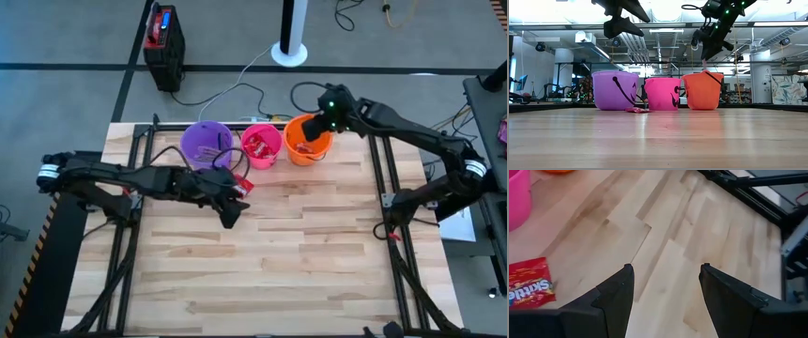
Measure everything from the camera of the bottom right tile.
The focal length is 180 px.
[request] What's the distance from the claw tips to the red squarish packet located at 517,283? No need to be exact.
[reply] About 9 in
